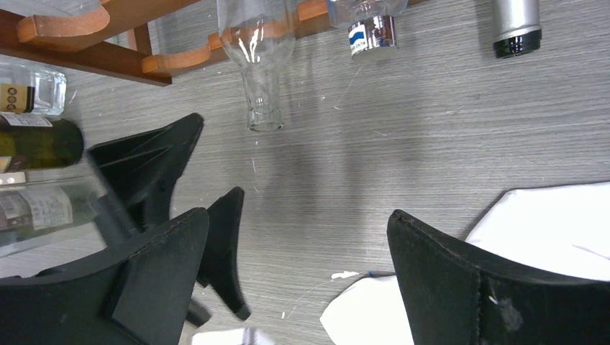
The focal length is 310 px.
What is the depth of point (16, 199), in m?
0.359
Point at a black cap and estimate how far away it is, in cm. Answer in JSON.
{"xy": [519, 44], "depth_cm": 21.3}
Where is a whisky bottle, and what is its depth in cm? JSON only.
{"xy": [41, 143], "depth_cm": 40.1}
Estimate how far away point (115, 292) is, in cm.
7.7
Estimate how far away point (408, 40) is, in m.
0.271
